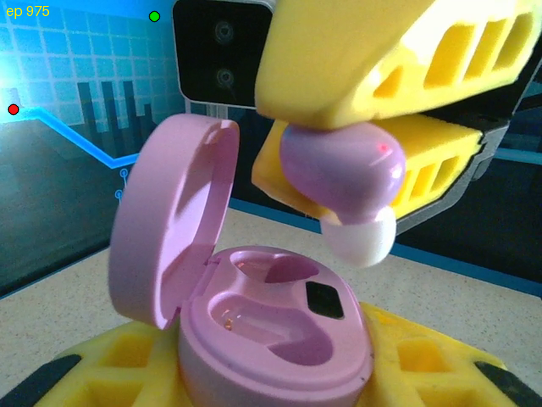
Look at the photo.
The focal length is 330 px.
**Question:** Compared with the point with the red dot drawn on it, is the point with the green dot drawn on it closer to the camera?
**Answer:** No

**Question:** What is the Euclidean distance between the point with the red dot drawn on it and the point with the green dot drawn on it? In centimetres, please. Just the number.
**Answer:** 30.8

